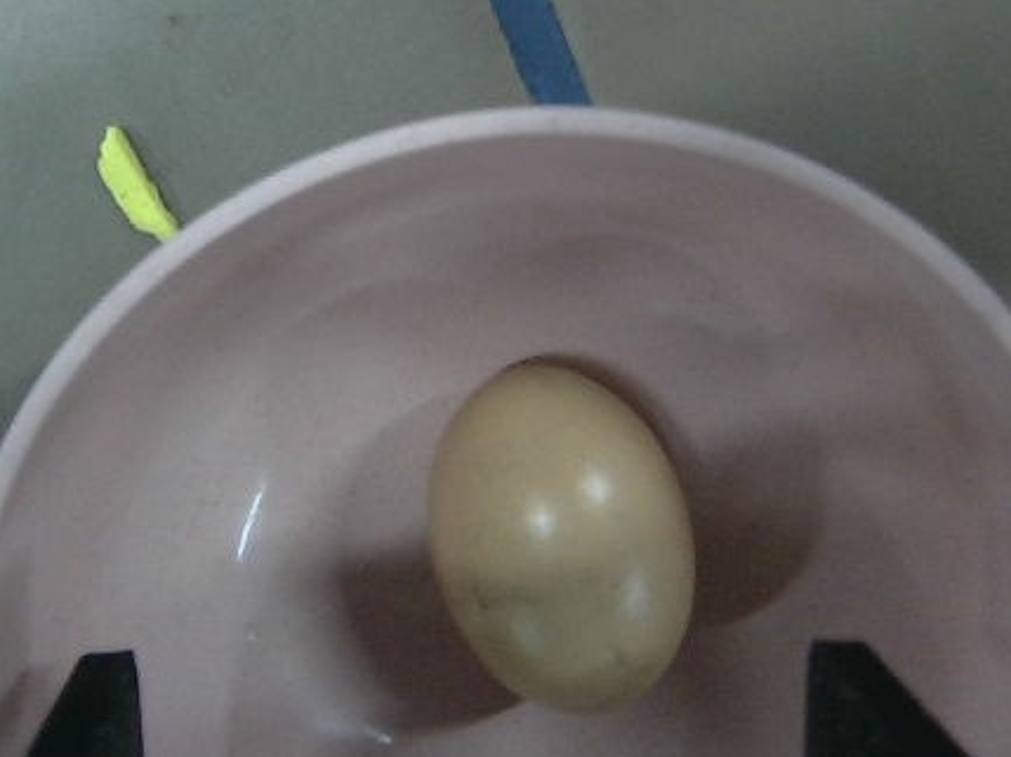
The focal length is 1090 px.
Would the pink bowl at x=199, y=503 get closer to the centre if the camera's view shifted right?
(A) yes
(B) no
(B) no
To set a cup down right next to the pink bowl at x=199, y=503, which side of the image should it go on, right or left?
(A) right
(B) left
(B) left
